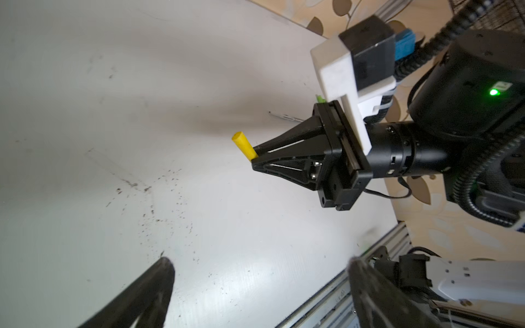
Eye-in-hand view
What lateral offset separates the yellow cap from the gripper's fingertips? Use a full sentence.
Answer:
The side-to-side move that centers the gripper on the yellow cap is 1.9 centimetres left.
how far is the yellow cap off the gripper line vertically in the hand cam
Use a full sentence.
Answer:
The gripper's vertical error to the yellow cap, expressed in its own frame, is 2.8 centimetres up.
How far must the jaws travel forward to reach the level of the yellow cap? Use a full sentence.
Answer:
Only counting the approach direction, the yellow cap is forward of the fingertip plane by 10.6 centimetres.
